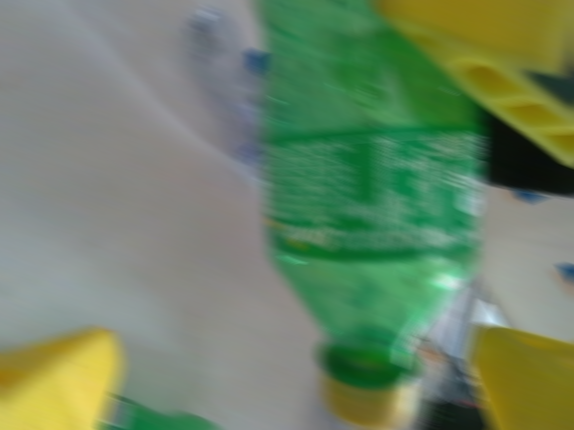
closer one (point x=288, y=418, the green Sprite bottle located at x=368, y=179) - the green Sprite bottle located at x=368, y=179
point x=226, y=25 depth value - 35.3 centimetres
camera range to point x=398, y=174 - 7.9 centimetres
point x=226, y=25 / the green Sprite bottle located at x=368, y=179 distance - 33.9 centimetres
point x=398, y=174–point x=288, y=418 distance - 27.9 centimetres
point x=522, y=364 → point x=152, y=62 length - 36.9 centimetres
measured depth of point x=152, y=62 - 34.0 centimetres
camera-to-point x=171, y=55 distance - 35.9 centimetres
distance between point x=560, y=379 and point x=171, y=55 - 39.1 centimetres
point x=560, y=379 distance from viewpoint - 6.4 centimetres
